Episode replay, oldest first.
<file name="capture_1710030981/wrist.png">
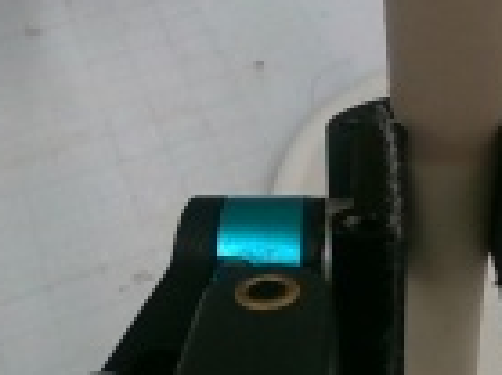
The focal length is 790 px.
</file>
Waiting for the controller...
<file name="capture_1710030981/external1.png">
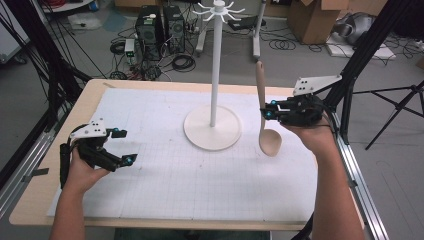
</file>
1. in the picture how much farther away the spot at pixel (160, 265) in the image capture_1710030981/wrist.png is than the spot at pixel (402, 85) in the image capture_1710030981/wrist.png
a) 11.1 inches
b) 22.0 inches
a)
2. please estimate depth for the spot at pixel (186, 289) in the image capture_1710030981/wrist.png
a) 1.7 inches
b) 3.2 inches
b)
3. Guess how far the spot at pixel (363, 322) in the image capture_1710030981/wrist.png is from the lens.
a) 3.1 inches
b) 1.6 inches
a)
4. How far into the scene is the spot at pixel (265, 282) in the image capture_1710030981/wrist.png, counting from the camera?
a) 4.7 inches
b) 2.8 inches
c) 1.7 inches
b)
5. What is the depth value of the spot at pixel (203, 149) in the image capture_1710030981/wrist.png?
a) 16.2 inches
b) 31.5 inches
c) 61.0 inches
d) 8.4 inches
a)
